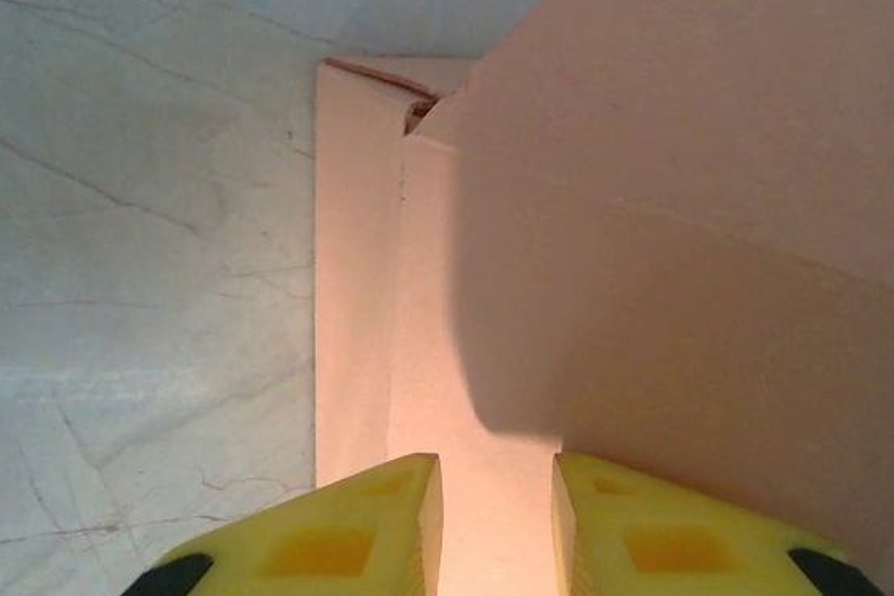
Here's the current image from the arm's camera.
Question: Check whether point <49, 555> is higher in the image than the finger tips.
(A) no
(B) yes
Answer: (A)

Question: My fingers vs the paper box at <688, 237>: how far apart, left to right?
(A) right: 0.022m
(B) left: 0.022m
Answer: (A)

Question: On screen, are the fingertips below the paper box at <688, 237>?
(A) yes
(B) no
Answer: (A)

